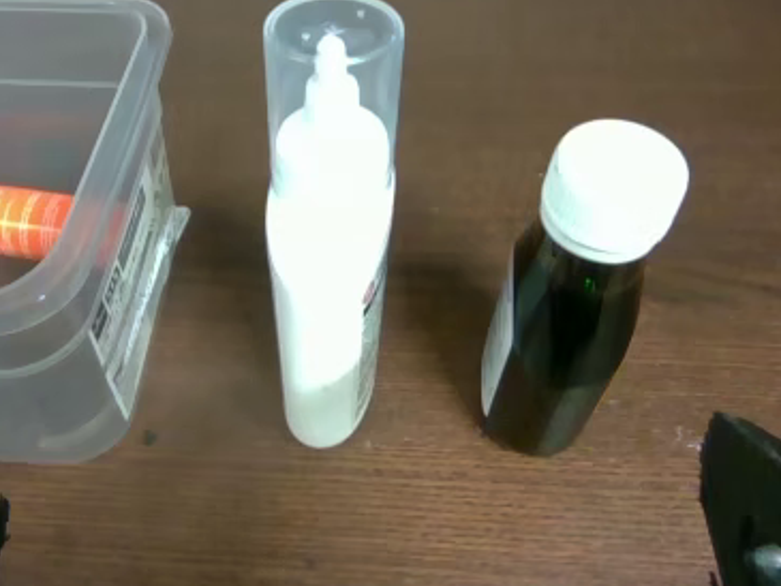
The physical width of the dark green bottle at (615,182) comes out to 3 centimetres.
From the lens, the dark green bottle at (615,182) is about 15 centimetres away.
